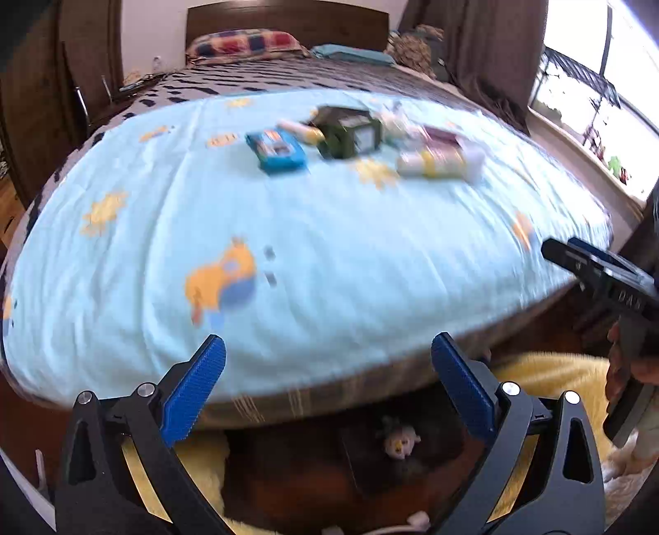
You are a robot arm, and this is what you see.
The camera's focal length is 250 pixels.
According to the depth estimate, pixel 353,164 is 25cm from the camera.
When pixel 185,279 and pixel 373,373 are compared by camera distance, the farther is pixel 373,373.
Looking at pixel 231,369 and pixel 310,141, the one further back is pixel 310,141.
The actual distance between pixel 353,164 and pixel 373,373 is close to 20cm.
